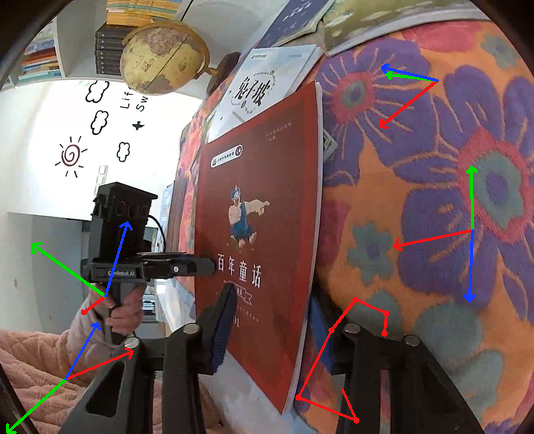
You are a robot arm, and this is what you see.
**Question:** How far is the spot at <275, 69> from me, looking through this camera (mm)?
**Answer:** Around 152 mm

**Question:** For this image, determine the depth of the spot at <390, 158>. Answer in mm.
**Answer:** Around 80 mm

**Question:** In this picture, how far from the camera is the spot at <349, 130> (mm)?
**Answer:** Around 100 mm

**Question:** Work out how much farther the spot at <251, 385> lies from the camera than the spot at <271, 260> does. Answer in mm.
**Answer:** Around 22 mm

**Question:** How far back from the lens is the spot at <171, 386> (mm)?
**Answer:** Around 45 mm

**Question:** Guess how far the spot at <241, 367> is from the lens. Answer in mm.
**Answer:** Around 174 mm

